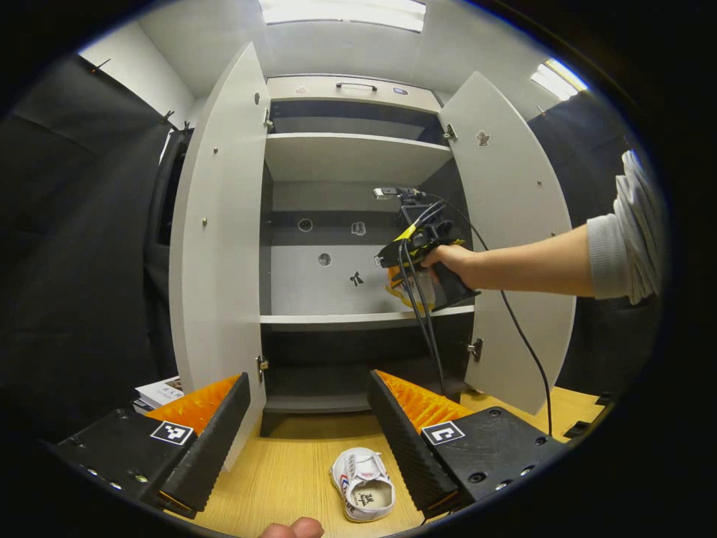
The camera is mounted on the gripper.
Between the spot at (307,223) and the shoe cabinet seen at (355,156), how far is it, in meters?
0.265 m
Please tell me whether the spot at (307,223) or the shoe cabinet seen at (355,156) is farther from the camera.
the spot at (307,223)
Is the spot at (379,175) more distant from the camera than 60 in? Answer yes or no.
no
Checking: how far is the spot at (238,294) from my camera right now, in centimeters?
30.3 cm
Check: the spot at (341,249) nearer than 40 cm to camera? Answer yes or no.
no
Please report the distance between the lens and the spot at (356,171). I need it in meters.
0.652 m
